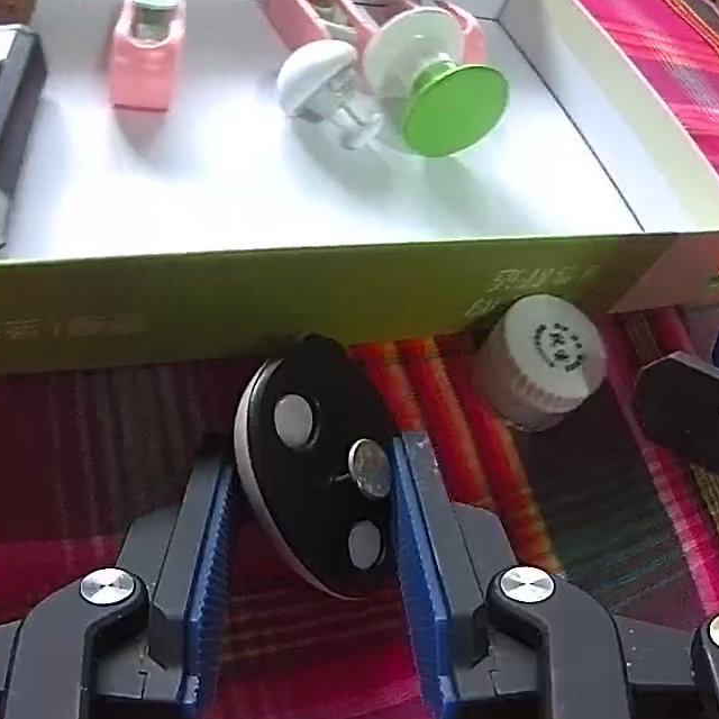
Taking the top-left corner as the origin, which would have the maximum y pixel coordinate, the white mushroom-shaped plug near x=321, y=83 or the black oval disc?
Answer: The black oval disc
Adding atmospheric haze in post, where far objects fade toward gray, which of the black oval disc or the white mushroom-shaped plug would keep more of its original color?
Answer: The black oval disc
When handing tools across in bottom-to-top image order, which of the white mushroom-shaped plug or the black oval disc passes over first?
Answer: The black oval disc
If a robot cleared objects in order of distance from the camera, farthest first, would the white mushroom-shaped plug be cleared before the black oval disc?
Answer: Yes
